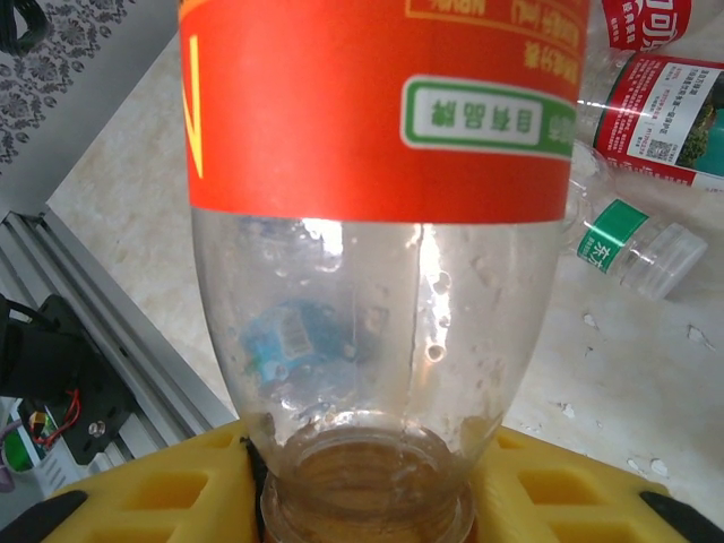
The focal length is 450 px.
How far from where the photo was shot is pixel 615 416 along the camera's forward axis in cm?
23.8

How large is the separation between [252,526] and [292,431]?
0.92 inches

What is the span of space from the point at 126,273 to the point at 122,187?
0.122m

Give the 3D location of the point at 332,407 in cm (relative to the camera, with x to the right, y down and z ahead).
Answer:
(-0.4, 1.8, 6.2)

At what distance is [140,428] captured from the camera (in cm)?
37.7

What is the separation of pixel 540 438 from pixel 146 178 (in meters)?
0.472

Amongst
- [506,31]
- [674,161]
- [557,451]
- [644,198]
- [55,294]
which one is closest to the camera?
[506,31]

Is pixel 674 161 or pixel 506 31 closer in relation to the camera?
pixel 506 31

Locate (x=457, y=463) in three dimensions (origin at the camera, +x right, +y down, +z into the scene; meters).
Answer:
(0.015, 0.028, 0.068)

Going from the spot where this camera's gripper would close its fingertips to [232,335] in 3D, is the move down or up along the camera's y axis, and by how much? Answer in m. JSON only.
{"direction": "up", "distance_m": 0.027}

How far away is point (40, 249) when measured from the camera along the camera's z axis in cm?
55.1

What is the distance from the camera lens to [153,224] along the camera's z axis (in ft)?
1.524

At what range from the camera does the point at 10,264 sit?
566 mm

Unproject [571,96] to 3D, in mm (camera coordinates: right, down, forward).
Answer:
(27, -23, 57)

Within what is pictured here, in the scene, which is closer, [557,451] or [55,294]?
[557,451]

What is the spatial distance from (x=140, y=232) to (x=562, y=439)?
43.4 centimetres

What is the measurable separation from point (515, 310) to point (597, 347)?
0.226 m

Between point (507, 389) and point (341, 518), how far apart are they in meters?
0.032

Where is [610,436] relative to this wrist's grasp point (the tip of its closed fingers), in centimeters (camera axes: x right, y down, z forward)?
(13.2, 5.0, 14.3)

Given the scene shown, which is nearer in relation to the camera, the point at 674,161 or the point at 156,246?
the point at 674,161

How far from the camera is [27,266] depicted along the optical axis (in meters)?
0.545

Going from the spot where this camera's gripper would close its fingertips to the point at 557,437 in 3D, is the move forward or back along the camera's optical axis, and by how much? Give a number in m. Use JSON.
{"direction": "forward", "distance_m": 0.153}

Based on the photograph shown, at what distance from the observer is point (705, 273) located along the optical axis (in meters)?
0.245

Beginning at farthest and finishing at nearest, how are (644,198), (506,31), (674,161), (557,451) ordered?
(644,198), (674,161), (557,451), (506,31)

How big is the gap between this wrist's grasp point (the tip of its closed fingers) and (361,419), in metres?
0.035

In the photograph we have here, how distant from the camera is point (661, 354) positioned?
0.240 meters

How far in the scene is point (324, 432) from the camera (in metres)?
0.063
